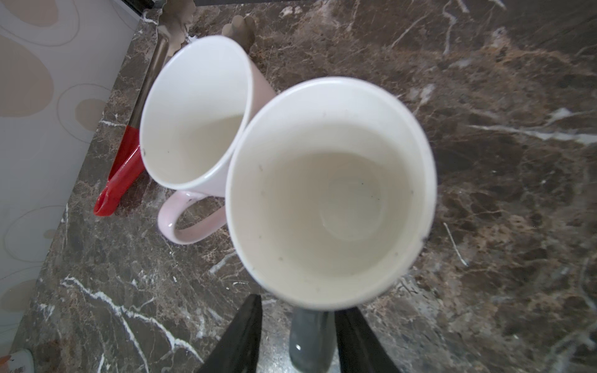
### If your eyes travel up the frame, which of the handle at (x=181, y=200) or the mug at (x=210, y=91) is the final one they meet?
The mug.

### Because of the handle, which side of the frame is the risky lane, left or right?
Left.

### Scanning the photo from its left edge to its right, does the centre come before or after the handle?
After.

